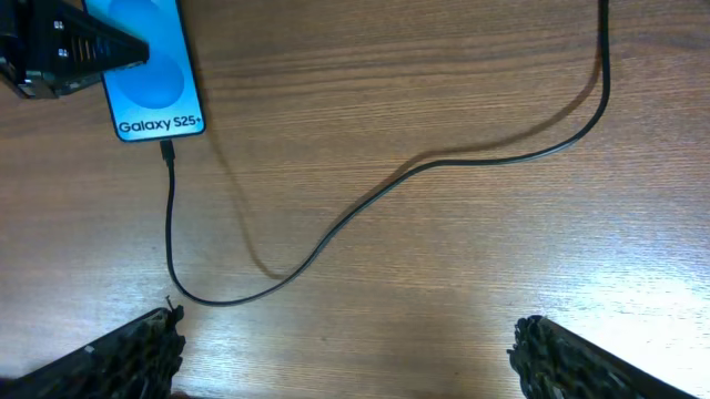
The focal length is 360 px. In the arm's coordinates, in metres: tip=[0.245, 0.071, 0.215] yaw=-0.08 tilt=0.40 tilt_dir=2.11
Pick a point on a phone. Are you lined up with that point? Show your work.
Phone: at (151, 89)
Spot straight below the gripper: (415, 213)
Offset right in the picture: about -0.246 m
Offset up in the picture: about 0.112 m
Picture right, in the arm's axes = (cos(yaw), sin(yaw)) = (cos(-0.08), sin(-0.08)) = (0.997, -0.080)
Picture up, in the arm's axes = (-sin(yaw), cos(yaw)) = (0.080, 0.997)
Move = offset right * picture right + offset up * picture up = -0.246 * (0.997, -0.080) + 0.112 * (0.080, 0.997) = (-0.236, 0.131) m
New position = tip + move = (0.245, 0.071) + (-0.236, 0.131) = (0.009, 0.202) m
Length of the move = sqrt((-0.236)^2 + 0.131^2) = 0.270 m
Lined up (within 0.02 m)? 0.270 >= 0.02, so no
